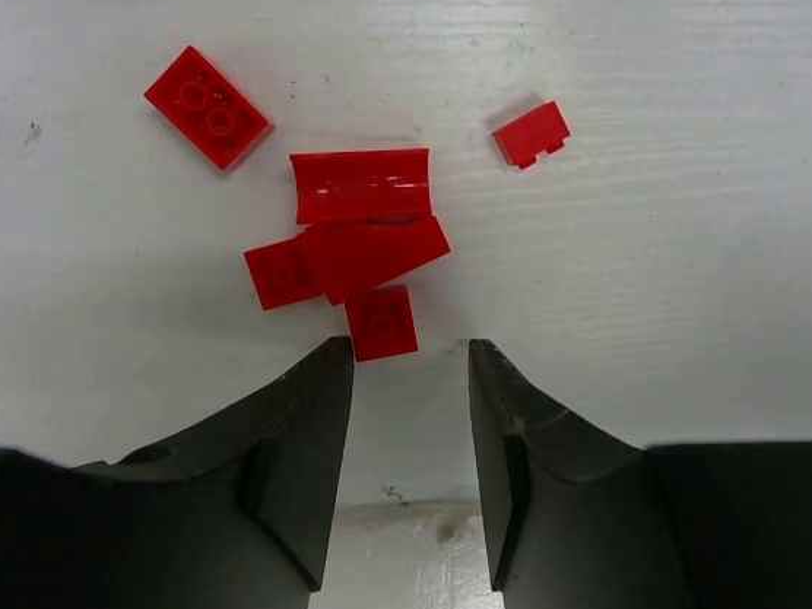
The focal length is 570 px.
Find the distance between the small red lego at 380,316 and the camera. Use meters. 0.142 meters.
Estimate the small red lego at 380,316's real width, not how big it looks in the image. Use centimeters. 1.6 centimeters.
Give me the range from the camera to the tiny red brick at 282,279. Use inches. 5.7 inches.
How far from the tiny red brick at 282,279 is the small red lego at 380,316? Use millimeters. 27 millimeters.
